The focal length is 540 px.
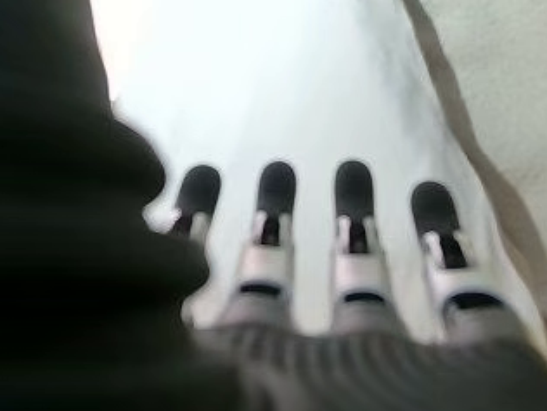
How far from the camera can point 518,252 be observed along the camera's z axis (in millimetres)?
488

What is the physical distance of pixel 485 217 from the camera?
0.485 metres

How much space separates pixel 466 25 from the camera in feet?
1.748

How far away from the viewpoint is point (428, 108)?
509 millimetres

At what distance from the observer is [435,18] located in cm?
54.4

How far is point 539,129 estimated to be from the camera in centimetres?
51.1

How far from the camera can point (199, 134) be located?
84.4 centimetres

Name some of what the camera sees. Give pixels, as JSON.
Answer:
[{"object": "duvet", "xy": [289, 21]}]
